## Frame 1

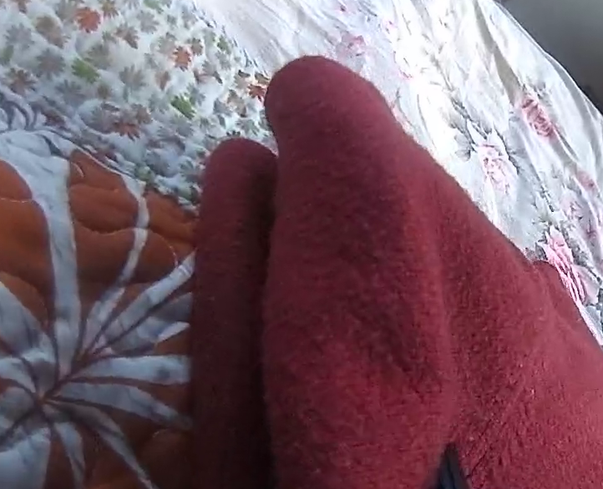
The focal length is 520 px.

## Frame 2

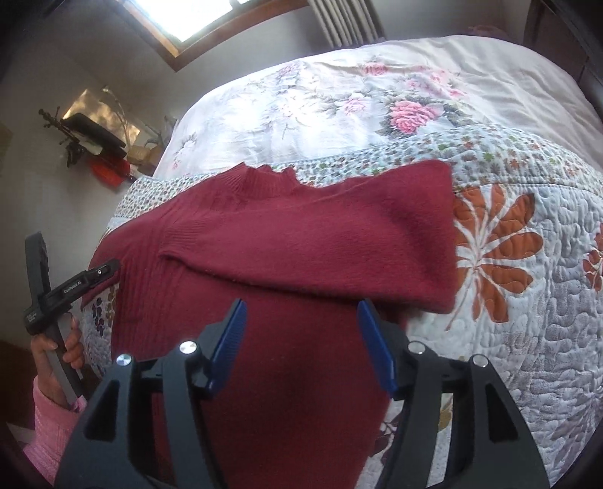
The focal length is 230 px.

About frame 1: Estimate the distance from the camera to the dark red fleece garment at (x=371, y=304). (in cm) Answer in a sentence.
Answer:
It's roughly 10.8 centimeters from the lens.
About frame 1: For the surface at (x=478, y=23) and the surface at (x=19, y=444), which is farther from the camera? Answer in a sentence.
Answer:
The surface at (x=478, y=23) sits farther back.
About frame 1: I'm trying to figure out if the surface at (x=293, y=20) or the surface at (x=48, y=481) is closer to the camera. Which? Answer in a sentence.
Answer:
The surface at (x=48, y=481) sits closer.
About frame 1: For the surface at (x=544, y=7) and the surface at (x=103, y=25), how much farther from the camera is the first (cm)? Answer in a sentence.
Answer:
The surface at (x=544, y=7) sits 121.2 centimeters further back.
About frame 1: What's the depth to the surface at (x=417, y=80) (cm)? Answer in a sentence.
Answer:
That's 64.5 centimeters.
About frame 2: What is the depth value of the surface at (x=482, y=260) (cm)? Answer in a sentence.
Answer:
The depth is 17.1 centimeters.
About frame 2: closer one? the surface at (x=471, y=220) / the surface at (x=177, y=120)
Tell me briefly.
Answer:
The surface at (x=471, y=220).
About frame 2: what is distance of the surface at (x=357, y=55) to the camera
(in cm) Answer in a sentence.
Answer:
The camera is 64.0 centimeters from the surface at (x=357, y=55).
